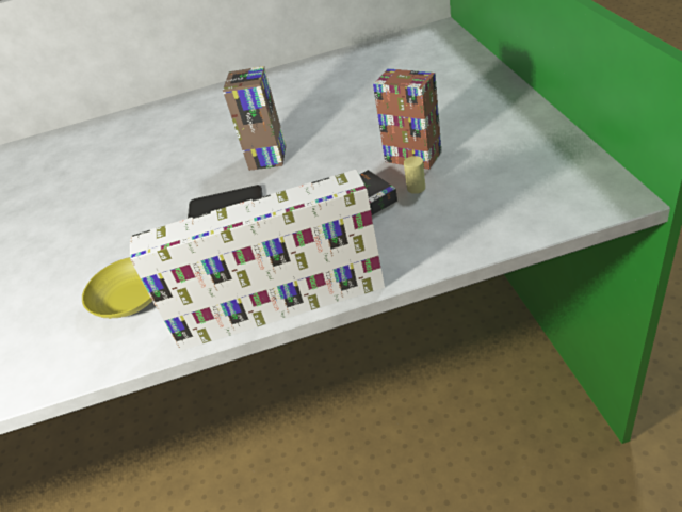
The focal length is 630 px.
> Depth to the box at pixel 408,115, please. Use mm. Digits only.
1119
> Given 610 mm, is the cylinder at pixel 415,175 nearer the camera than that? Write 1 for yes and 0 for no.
0
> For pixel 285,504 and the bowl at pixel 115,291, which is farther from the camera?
pixel 285,504
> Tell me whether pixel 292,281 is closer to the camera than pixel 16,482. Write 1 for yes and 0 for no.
1
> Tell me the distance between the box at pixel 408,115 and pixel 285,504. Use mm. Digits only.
934
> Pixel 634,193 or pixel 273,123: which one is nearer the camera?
pixel 634,193
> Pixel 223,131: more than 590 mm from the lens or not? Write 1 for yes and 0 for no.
1
